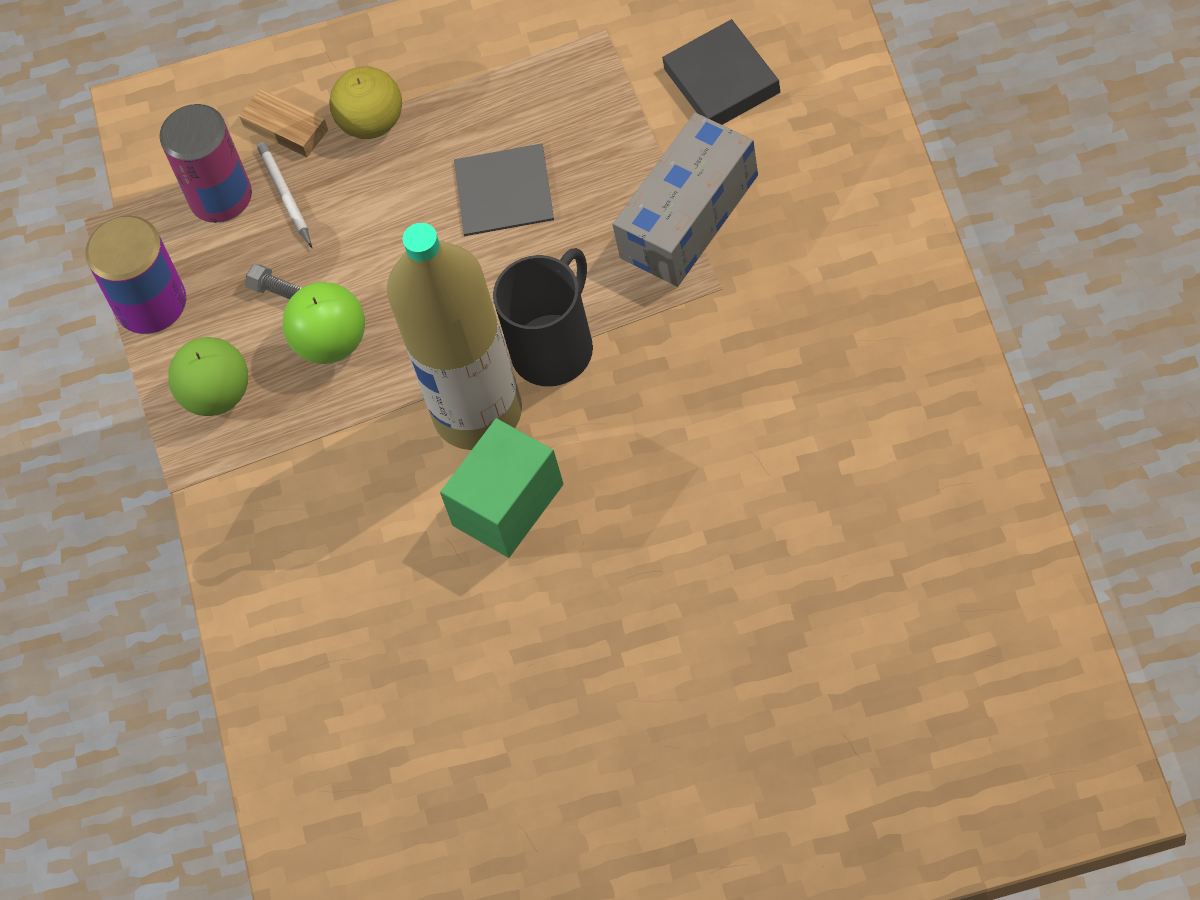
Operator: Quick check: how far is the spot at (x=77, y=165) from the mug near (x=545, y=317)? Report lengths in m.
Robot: 1.4 m
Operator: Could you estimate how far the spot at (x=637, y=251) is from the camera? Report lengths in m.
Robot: 2.8 m
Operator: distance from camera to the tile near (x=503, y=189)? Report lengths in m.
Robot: 2.9 m
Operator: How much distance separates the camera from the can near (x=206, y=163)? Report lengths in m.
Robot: 2.8 m
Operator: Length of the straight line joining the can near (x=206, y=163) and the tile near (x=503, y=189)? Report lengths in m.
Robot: 0.3 m
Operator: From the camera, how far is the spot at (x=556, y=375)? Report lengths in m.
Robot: 2.7 m
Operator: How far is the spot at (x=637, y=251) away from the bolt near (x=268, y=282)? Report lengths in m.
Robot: 0.4 m
